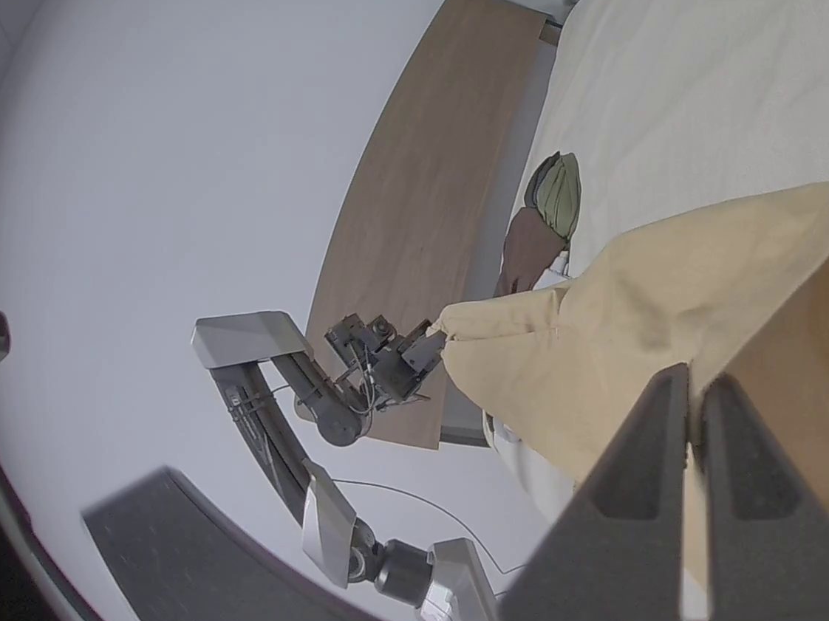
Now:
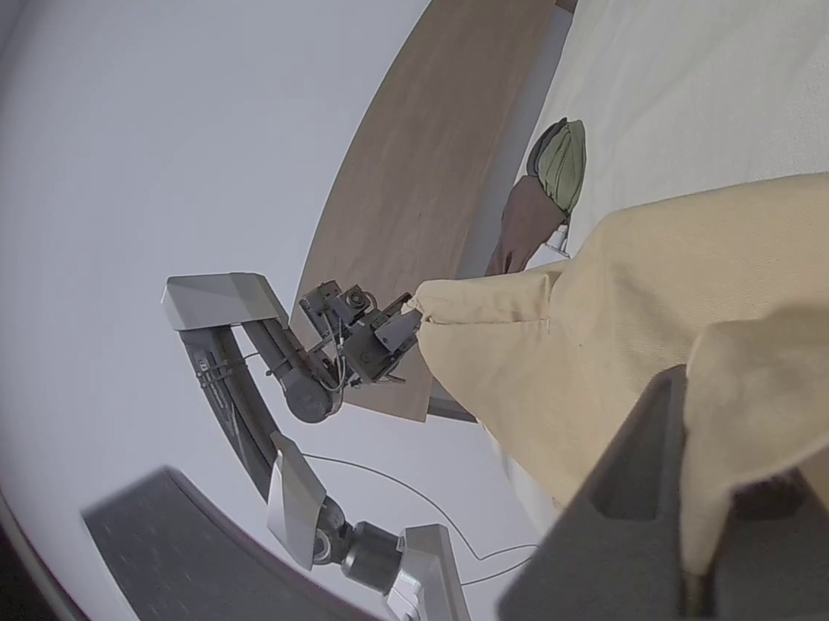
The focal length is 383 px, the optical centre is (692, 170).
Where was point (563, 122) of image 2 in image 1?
[556, 155]
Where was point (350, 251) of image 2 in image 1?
[356, 287]
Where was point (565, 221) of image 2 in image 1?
[566, 248]
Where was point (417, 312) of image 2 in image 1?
[441, 333]
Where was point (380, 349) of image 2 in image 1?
[408, 370]
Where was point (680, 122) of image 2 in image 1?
[663, 156]
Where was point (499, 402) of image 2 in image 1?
[519, 403]
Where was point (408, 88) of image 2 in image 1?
[403, 128]
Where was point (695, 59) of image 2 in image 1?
[673, 100]
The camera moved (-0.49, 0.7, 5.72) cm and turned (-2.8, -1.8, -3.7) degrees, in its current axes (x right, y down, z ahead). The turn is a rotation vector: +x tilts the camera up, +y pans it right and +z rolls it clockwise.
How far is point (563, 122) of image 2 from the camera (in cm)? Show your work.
Same point in image 1: (556, 155)
Lens distortion: small
With the camera's turn undone = (556, 155) rotated by (2.8, 1.8, 3.7) degrees = (571, 128)
Shift in x = 571 - 563 = 8 px, too small to triangulate
Depth ≈ 65.2 cm
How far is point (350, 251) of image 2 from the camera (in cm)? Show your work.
Same point in image 1: (356, 287)
Lens distortion: too large to triangulate
Depth ≈ 75.4 cm
